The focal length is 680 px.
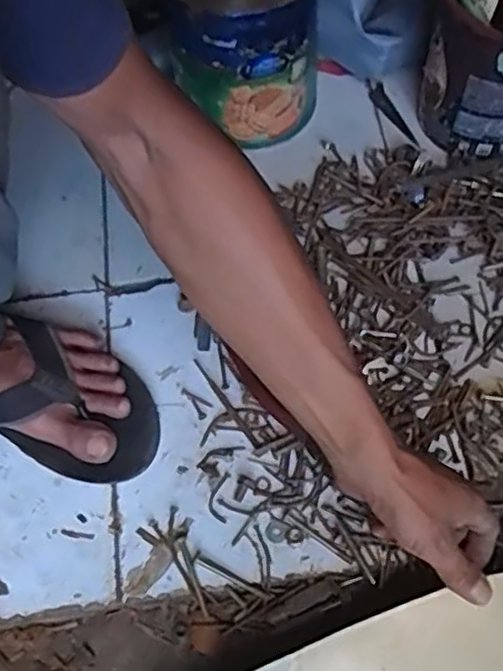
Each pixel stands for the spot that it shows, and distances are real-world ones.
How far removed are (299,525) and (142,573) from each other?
0.131 m

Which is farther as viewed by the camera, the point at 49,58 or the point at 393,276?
the point at 393,276

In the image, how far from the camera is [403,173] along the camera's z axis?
2.263 ft

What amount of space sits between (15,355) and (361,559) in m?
0.329

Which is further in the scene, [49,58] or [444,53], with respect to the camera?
[444,53]

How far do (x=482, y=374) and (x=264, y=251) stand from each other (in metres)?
0.288

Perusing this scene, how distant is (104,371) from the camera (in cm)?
59.5

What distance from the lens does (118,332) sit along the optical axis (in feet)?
2.095

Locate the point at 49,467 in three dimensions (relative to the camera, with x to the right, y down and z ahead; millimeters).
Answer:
(-169, 111, 571)

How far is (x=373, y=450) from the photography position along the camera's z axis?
0.423 m

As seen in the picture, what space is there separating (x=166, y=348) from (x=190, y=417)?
0.236ft

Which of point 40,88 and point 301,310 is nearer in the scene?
point 40,88

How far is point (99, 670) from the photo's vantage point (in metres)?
0.509

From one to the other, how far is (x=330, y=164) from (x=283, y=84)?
91mm

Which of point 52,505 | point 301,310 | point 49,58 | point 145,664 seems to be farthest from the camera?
point 52,505

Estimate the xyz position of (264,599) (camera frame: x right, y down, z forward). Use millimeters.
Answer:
(10, 208, 519)

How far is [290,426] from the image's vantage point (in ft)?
1.863

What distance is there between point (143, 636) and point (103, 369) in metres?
0.224

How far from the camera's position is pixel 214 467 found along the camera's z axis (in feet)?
1.857

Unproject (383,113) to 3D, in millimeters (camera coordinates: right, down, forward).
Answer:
(141, -235, 748)

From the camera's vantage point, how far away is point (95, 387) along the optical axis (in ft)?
1.919

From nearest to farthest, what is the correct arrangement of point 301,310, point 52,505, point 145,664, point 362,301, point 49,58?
point 49,58
point 301,310
point 145,664
point 52,505
point 362,301

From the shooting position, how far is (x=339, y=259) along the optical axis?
65.2 centimetres
